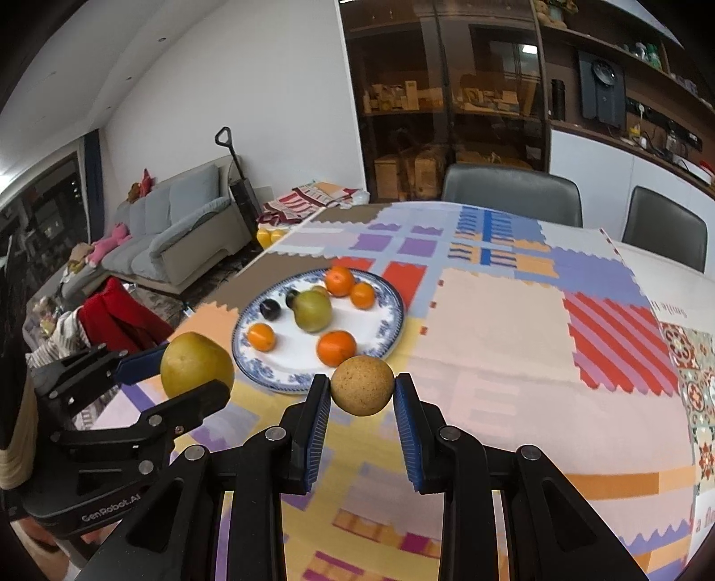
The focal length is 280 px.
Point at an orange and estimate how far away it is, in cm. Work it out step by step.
Location: (336, 347)
Edge pixels: (318, 358), (352, 336)
Apparent span = sqrt((352 - 318)^2 + (358 - 336)^2) = 40 px
True span: about 4.0 cm
Depth = focal length * true span / apparent span = 280 * 4.0 / 40 = 28.0 cm
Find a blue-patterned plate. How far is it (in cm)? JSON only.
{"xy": [286, 370], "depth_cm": 28.2}
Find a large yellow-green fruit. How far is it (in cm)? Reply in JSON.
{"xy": [192, 359], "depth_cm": 13.1}
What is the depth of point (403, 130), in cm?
110.8
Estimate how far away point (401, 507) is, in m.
0.168
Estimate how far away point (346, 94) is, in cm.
123.5
